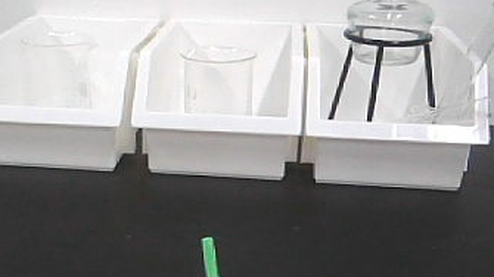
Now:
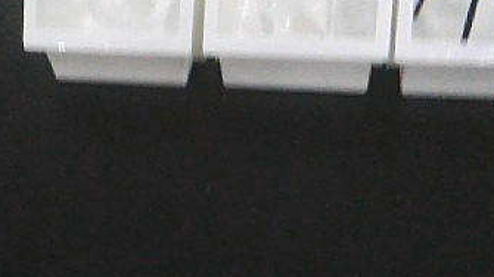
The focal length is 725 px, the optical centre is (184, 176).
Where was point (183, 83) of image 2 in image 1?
[111, 168]
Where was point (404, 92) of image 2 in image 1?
[317, 178]
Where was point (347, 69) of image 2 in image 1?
[264, 149]
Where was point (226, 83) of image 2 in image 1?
[152, 168]
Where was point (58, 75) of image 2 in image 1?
out of view
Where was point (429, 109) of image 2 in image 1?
[341, 189]
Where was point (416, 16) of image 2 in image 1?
[326, 117]
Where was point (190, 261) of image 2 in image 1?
out of view
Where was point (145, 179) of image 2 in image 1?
[65, 226]
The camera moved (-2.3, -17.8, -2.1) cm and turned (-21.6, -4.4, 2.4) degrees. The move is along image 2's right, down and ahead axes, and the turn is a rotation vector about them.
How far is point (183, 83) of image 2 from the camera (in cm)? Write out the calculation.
Same point in image 1: (111, 168)
Lens distortion: small
Without the rotation = (111, 168) rotated by (21.6, 4.4, -2.4) degrees = (158, -117)
Parallax in y = -117 - 83 = -200 px
Pixels from centre = -117 - 176 = -293 px
Depth = (focal length * move down - pixels from centre * move ahead) / parallax = (725 * (-17.8) - (-293) * (-2.1)) / (-200) = (-12905 - 615.3) / (-200) = -13520.3 / (-200) = 67.6 cm
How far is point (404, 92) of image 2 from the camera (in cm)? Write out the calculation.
Same point in image 1: (317, 178)
Lens distortion: small
Without the rotation = (317, 178) rotated by (21.6, 4.4, -2.4) degrees = (383, -119)
Parallax in y = -119 - 92 = -211 px
Pixels from centre = -119 - 176 = -295 px
Depth = (focal length * move down - pixels from centre * move ahead) / parallax = (725 * (-17.8) - (-295) * (-2.1)) / (-211) = (-12905 - 619.5) / (-211) = -13524.5 / (-211) = 64.1 cm
